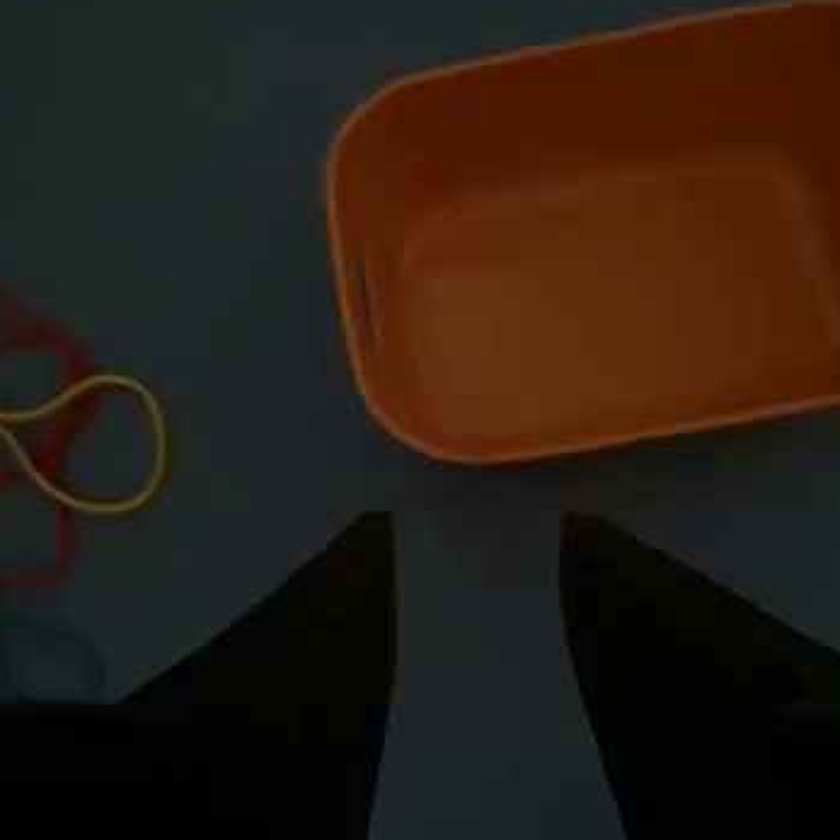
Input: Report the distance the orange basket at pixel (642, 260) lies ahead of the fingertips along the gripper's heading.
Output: 15.4 centimetres forward.
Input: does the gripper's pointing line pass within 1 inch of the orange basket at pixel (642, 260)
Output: no
